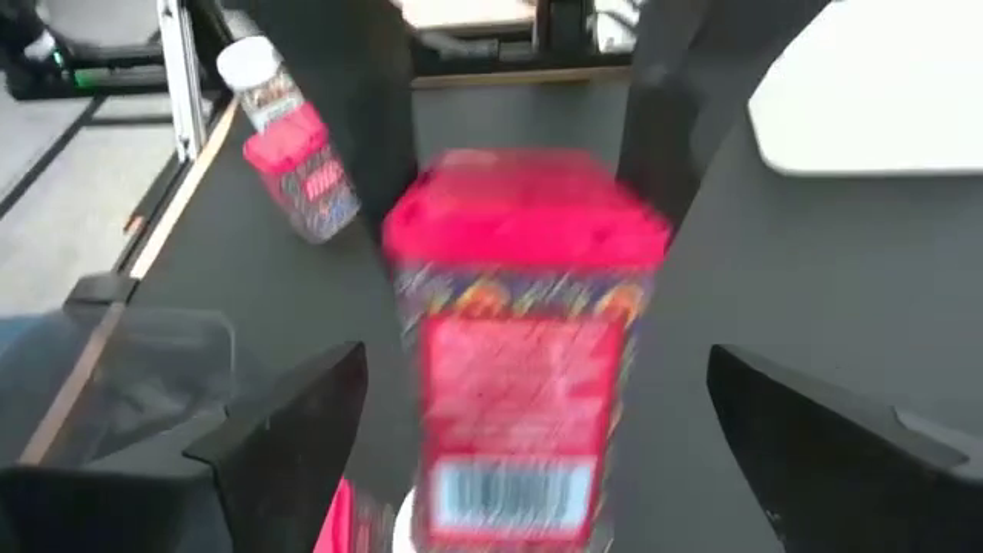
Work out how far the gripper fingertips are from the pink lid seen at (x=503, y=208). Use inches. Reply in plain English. From the fingertips, the distance to the pink lid seen at (x=503, y=208) comes to 1.6 inches.
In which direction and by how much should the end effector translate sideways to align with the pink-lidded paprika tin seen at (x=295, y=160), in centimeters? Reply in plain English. The horizontal offset in the image from the tool tip to the pink-lidded paprika tin seen at (x=295, y=160) is 14.8 centimeters left.
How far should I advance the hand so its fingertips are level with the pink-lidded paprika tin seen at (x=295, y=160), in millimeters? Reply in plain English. In the gripper's forward direction, the gap from the tips to the pink-lidded paprika tin seen at (x=295, y=160) measures 256 millimeters.
